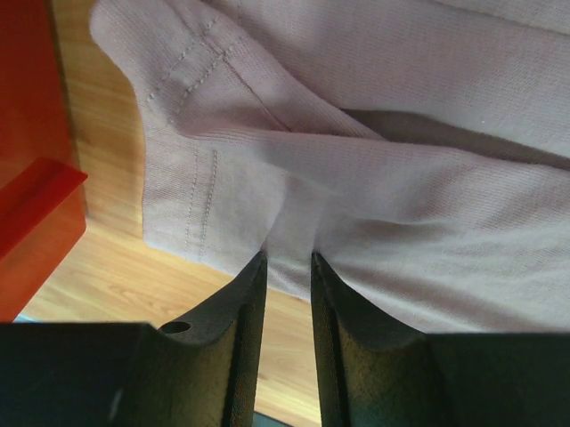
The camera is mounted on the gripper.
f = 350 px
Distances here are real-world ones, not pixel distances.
**how far the point at (178, 287) from the point at (202, 165)
Answer in a sentence.**
Going straight from the point at (178, 287) to the point at (202, 165) covers 10.8 cm.

**which of the point at (178, 287) and the point at (269, 13) does the camera see from farther away
Answer in a sentence.**
Out of the point at (178, 287) and the point at (269, 13), the one further from the camera is the point at (178, 287).

**What's the distance to the point at (297, 75) from the camera position? Answer in a sentence.**
The point at (297, 75) lies at roughly 9.7 cm from the camera.

**Looking at this photo, what's the depth of the point at (340, 371)? Answer in a sentence.**
Looking through the camera, the point at (340, 371) is about 6.4 cm away.

**The point at (451, 286) is how far from the camera? Answer in a sentence.**
The distance between the lens and the point at (451, 286) is 13.6 cm.

